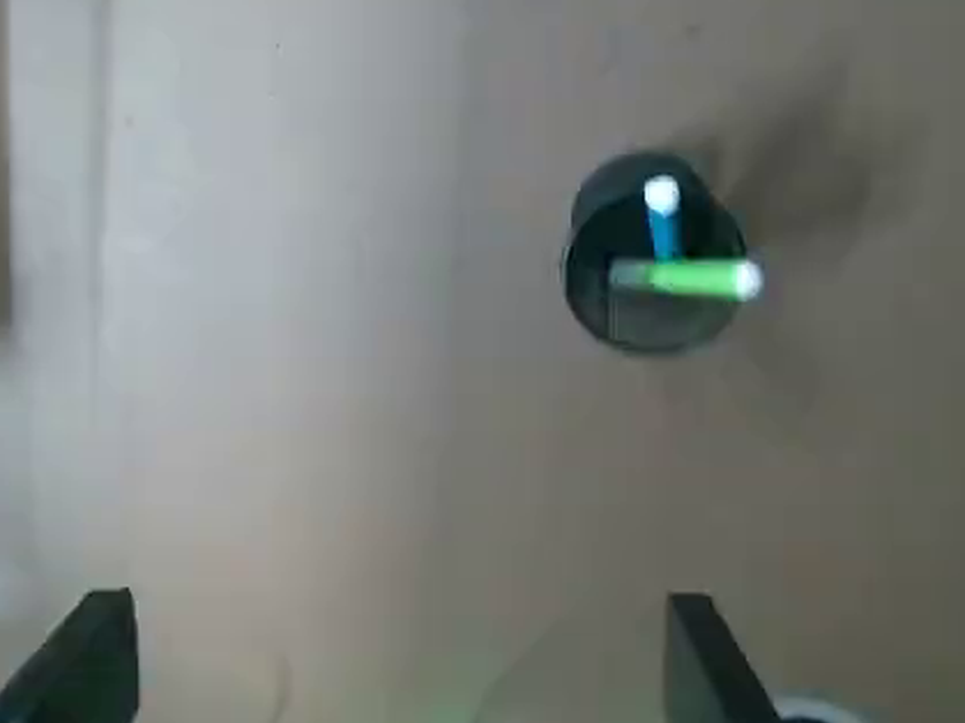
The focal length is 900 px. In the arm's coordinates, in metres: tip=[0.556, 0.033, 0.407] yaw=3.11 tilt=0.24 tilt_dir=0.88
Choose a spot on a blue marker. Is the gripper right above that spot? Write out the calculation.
Blue marker: pixel (664, 196)
Spot straight below the gripper: (541, 176)
Offset right in the image ≈ 0.063 m
Offset up in the image ≈ 0.014 m (measured in the arm's xy plane; from this camera angle, the point appears below the landing spot)
Image right, in the arm's axes = (cos(yaw), sin(yaw)) = (cos(3.11), sin(3.11)) = (-1.000, 0.032)
Image up, in the arm's axes = (-sin(yaw), cos(yaw)) = (-0.032, -1.000)
Move = offset right × image right + offset up × image up = 0.063 × (-1.000, 0.032) + 0.014 × (-0.032, -1.000) = (-0.063, -0.012) m
Target = tip + move = (0.556, 0.033) + (-0.063, -0.012) = (0.493, 0.021) m
Length of the move = √((-0.063)² + (-0.012)²) = 0.064 m
Lined up (within 0.02 m)? 0.064 ≥ 0.02, so no
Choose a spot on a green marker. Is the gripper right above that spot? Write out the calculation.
Green marker: pixel (731, 282)
Spot straight below the gripper: (541, 176)
Offset right in the image ≈ 0.096 m
Offset up in the image ≈ -0.027 m
Image right, in the arm's axes = (cos(yaw), sin(yaw)) = (cos(3.11), sin(3.11)) = (-1.000, 0.032)
Image up, in the arm's axes = (-sin(yaw), cos(yaw)) = (-0.032, -1.000)
Move = offset right × image right + offset up × image up = 0.096 × (-1.000, 0.032) + (-0.027) × (-0.032, -1.000) = (-0.095, 0.030) m
Target = tip + move = (0.556, 0.033) + (-0.095, 0.030) = (0.461, 0.063) m
Length of the move = √((-0.095)² + 0.030²) = 0.100 m
Lined up (within 0.02 m)? 0.100 ≥ 0.02, so no
